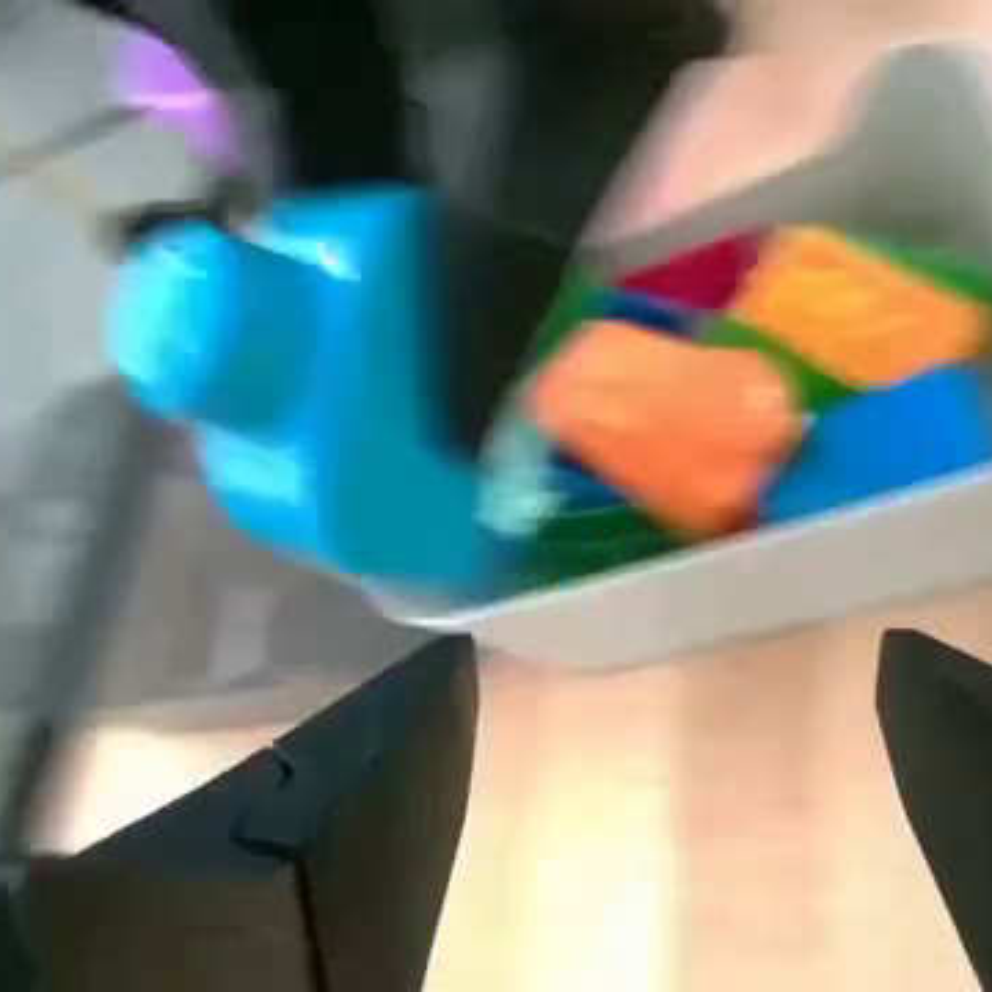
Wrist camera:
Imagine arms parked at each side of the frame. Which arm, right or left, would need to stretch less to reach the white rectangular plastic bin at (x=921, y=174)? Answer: right
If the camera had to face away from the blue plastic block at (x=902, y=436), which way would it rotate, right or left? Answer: left
